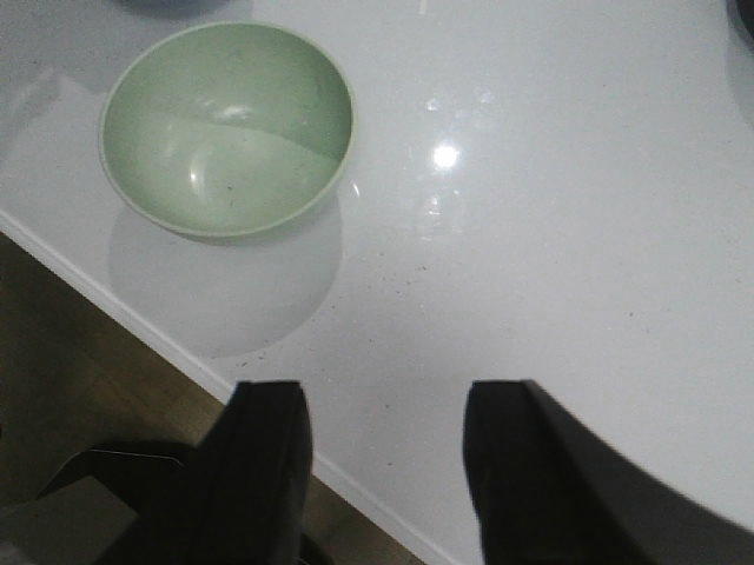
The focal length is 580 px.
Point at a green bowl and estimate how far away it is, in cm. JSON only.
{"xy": [226, 128], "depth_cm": 35.7}
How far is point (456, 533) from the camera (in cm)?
29.2
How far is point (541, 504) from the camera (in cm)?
7.9
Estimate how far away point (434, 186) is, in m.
0.358
